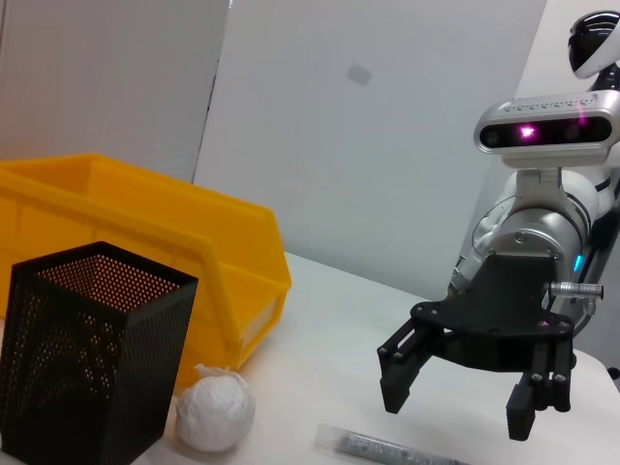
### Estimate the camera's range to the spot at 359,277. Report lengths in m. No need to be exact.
0.82 meters.

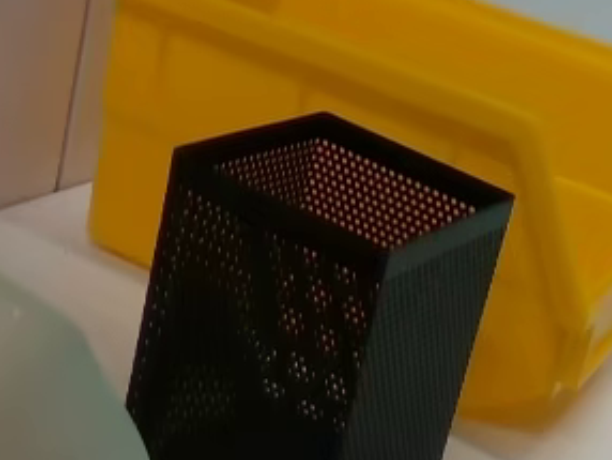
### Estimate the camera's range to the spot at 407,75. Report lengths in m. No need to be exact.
0.43 meters.

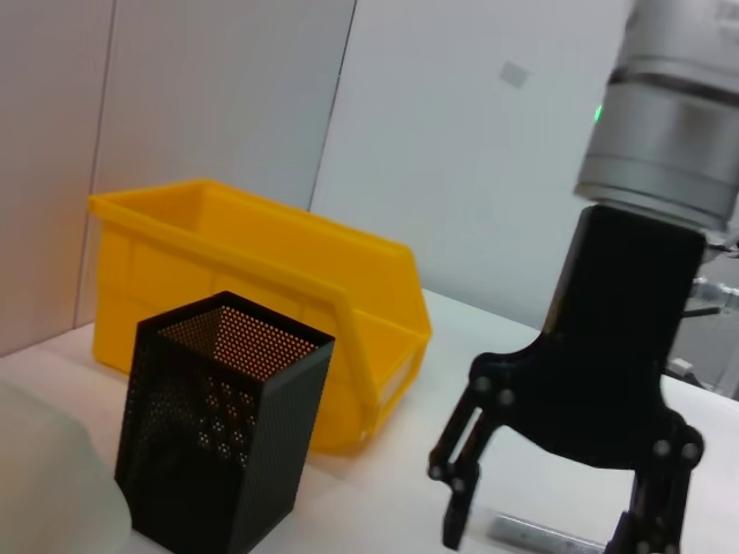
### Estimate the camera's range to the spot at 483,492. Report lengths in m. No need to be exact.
0.47 meters.

